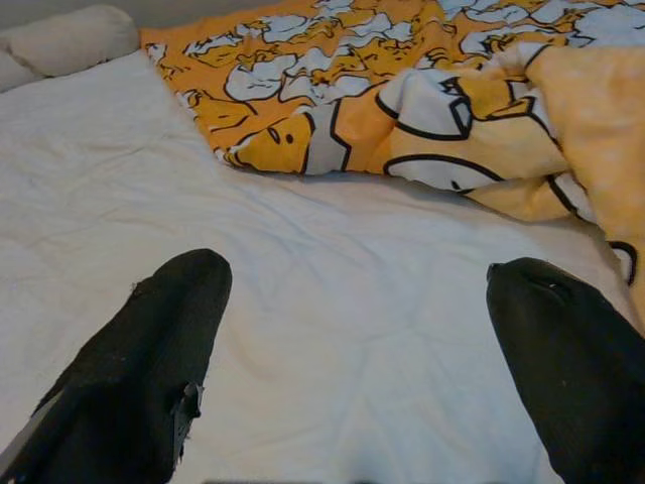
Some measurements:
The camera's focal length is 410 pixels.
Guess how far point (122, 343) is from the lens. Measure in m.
0.064

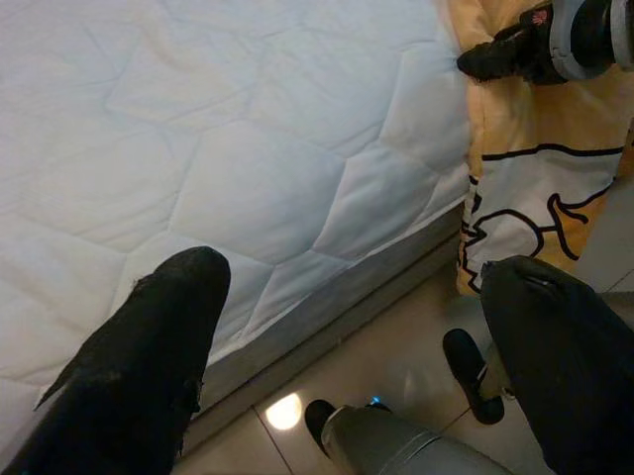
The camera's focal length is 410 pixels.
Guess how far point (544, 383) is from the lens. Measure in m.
0.073

